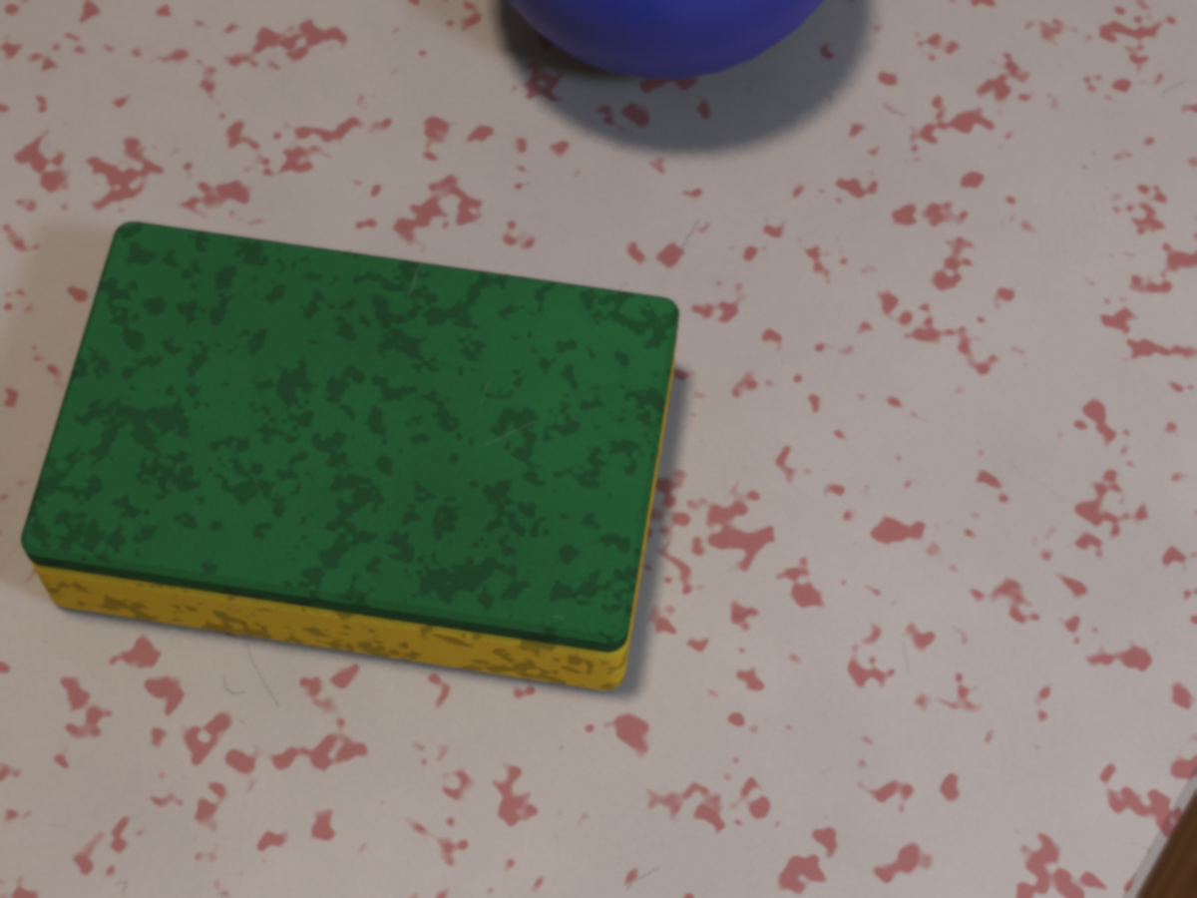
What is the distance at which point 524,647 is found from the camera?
33.9 centimetres

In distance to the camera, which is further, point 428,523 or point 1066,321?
point 1066,321

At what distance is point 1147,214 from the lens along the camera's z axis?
397 millimetres

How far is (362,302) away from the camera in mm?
357

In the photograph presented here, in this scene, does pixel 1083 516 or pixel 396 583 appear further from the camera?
pixel 1083 516

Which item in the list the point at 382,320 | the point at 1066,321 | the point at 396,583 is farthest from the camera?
the point at 1066,321

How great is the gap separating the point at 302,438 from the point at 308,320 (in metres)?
0.022

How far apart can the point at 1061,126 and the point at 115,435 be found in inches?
7.36

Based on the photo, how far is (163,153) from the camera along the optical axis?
399mm

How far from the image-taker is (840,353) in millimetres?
382

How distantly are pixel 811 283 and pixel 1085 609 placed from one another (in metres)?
0.077

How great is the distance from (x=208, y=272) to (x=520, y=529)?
7.1 centimetres

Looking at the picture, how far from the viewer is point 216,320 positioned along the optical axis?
1.166ft

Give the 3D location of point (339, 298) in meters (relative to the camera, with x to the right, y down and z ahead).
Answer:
(-0.044, -0.025, 0.358)

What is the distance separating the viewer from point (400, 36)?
0.412 meters

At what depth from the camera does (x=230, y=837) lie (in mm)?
340

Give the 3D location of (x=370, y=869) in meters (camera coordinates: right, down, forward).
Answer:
(-0.036, 0.067, 0.338)

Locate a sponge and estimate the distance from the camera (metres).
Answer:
(358,454), 0.344 metres
